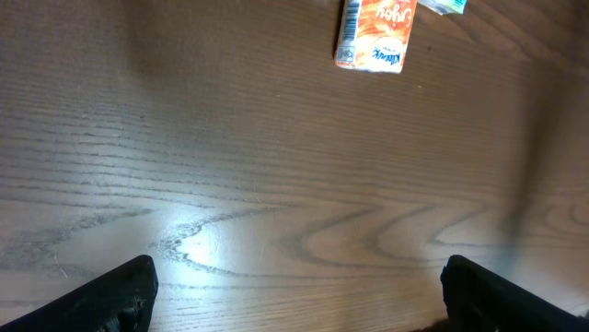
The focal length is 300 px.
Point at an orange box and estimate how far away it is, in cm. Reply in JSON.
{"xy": [377, 19], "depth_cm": 22.0}
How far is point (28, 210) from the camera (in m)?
0.198
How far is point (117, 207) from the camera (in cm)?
22.0
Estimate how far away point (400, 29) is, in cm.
22.6
